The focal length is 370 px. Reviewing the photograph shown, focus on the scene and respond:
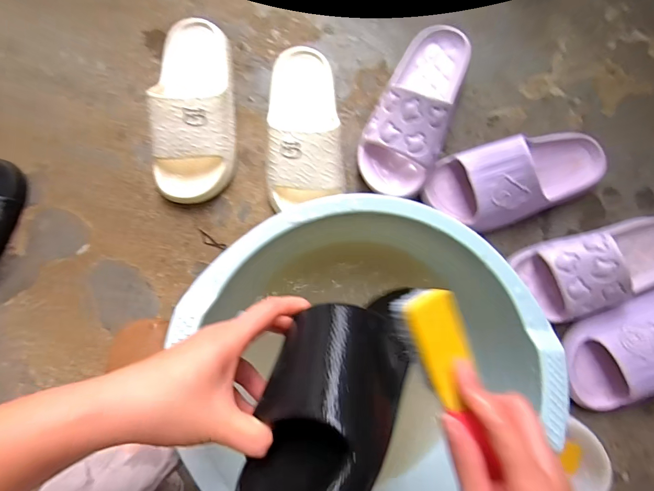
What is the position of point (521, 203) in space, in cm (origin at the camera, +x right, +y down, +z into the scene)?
(24.7, -5.3, 47.2)

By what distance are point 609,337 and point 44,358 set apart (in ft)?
2.41

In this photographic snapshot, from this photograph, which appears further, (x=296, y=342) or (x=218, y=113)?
(x=218, y=113)

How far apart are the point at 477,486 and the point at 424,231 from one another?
27.2 cm

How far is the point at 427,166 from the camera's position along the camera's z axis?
48.1 cm

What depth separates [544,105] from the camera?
551mm

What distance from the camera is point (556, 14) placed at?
0.56 meters

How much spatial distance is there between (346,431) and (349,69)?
1.621 ft

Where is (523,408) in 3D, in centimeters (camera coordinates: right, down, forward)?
(13.4, 11.1, 25.2)

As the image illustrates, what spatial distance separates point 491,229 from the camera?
1.637ft

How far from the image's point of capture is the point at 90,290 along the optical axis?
49.6cm

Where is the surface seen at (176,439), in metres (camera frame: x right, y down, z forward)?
(-0.088, 0.114, 0.217)

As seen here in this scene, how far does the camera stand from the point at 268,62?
54.7 cm

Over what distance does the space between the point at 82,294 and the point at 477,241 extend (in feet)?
1.64

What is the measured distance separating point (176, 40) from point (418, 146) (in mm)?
362

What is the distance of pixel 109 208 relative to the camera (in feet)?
1.66

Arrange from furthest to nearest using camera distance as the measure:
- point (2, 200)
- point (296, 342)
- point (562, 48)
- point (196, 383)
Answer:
1. point (562, 48)
2. point (2, 200)
3. point (296, 342)
4. point (196, 383)

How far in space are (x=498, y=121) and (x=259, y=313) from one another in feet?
1.55

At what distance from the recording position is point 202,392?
0.745 ft

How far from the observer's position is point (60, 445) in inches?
7.70

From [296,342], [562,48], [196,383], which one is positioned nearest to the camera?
[196,383]

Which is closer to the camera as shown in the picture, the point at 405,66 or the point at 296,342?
the point at 296,342

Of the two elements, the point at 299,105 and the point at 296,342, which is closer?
the point at 296,342
